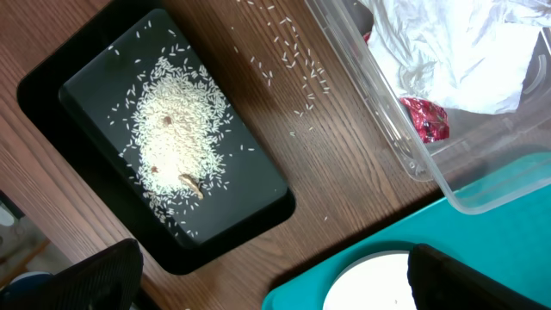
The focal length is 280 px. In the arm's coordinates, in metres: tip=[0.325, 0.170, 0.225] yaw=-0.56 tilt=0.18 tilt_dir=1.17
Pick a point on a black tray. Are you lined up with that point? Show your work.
Black tray: pixel (70, 91)
Going straight down, the gripper lands at: (282, 128)
Error right in the picture ≈ -0.242 m
Error up in the picture ≈ 0.038 m
Picture right, in the arm's axes = (cos(yaw), sin(yaw)) = (cos(-0.56), sin(-0.56)) = (0.847, -0.531)
Picture up, in the arm's axes = (-sin(yaw), cos(yaw)) = (0.531, 0.847)
Move = error right × picture right + error up × picture up = -0.242 × (0.847, -0.531) + 0.038 × (0.531, 0.847) = (-0.185, 0.161) m
New position = tip + move = (0.325, 0.170) + (-0.185, 0.161) = (0.140, 0.331) m
Length of the move = √((-0.185)² + 0.161²) = 0.245 m
Lined up (within 0.02 m)? 0.245 ≥ 0.02, so no
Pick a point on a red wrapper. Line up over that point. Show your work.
Red wrapper: pixel (429, 115)
Going straight down, the gripper lands at: (282, 128)
Error right in the picture ≈ 0.149 m
Error up in the picture ≈ 0.022 m
Picture right, in the arm's axes = (cos(yaw), sin(yaw)) = (cos(-0.56), sin(-0.56)) = (0.847, -0.531)
Picture up, in the arm's axes = (-sin(yaw), cos(yaw)) = (0.531, 0.847)
Move = error right × picture right + error up × picture up = 0.149 × (0.847, -0.531) + 0.022 × (0.531, 0.847) = (0.138, -0.060) m
New position = tip + move = (0.325, 0.170) + (0.138, -0.060) = (0.463, 0.110) m
Length of the move = √(0.138² + (-0.060)²) = 0.150 m
Already lined up (within 0.02 m)? 0.150 ≥ 0.02, so no
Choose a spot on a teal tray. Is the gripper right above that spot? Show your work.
Teal tray: pixel (498, 240)
Going straight down, the gripper lands at: (282, 128)
Error right in the picture ≈ 0.272 m
Error up in the picture ≈ -0.134 m
Picture right, in the arm's axes = (cos(yaw), sin(yaw)) = (cos(-0.56), sin(-0.56)) = (0.847, -0.531)
Picture up, in the arm's axes = (-sin(yaw), cos(yaw)) = (0.531, 0.847)
Move = error right × picture right + error up × picture up = 0.272 × (0.847, -0.531) + (-0.134) × (0.531, 0.847) = (0.159, -0.258) m
New position = tip + move = (0.325, 0.170) + (0.159, -0.258) = (0.484, -0.088) m
Length of the move = √(0.159² + (-0.258)²) = 0.303 m
Lined up (within 0.02 m)? 0.303 ≥ 0.02, so no
